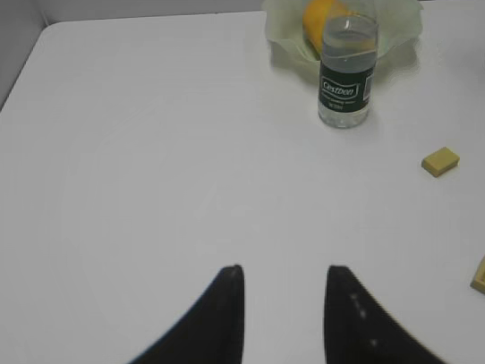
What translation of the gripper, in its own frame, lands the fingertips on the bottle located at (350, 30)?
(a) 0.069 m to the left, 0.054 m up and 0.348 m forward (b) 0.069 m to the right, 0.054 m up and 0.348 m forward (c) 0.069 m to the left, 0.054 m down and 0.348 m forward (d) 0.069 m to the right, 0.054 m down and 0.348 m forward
(b)
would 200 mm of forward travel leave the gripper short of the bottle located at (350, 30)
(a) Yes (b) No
(a)
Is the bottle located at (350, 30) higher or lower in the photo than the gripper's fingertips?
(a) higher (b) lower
(a)
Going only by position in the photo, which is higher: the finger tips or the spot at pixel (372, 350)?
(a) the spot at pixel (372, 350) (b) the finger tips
(b)
